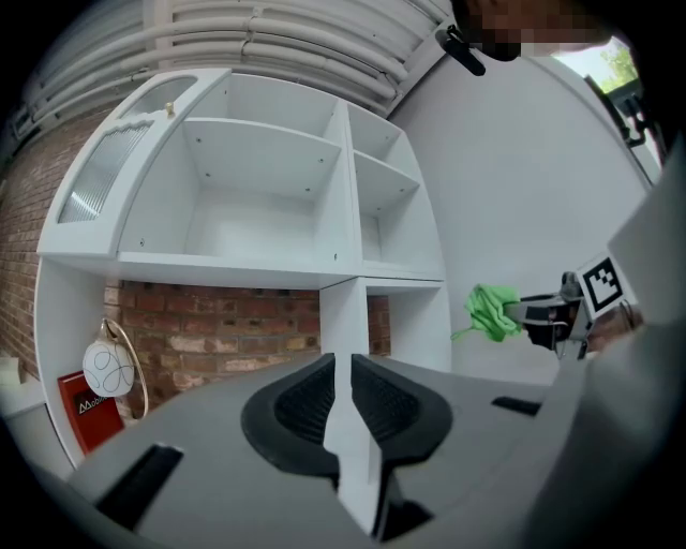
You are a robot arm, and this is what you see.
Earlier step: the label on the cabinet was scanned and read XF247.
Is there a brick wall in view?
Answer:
Yes, a brick wall is visible behind the white unit.
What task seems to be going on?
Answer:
Someone seems to be wiping down a white shelving unit with a green cloth held in a gripper.
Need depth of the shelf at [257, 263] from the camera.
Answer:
21.8 cm from the camera.
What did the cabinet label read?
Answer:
XF247
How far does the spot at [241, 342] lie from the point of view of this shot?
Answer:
About 42.9 cm from the camera.
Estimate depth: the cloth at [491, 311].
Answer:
Its depth is about 20.2 cm.
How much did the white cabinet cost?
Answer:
Can't tell from the photo.
